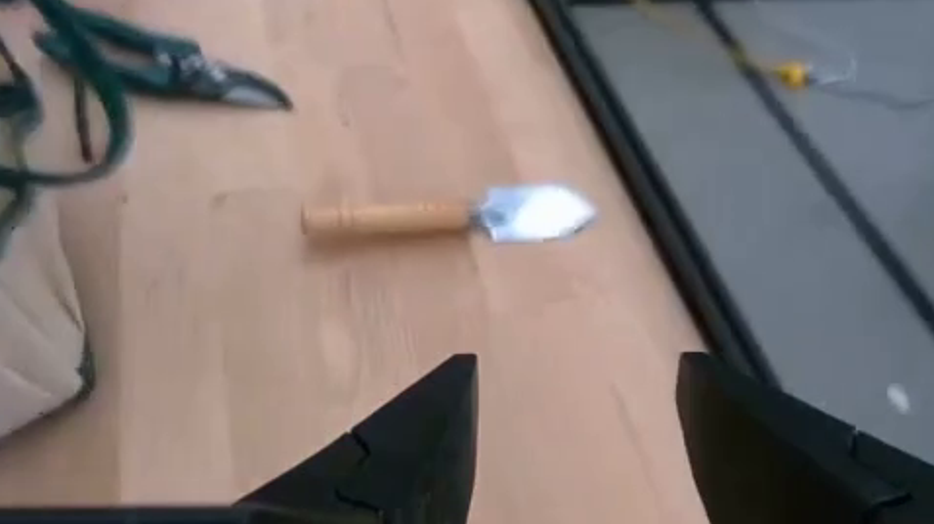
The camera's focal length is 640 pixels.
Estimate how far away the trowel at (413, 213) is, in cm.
38.7
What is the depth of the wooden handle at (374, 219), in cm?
36.2
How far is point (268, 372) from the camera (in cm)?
31.8
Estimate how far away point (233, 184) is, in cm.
38.0
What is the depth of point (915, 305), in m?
1.613
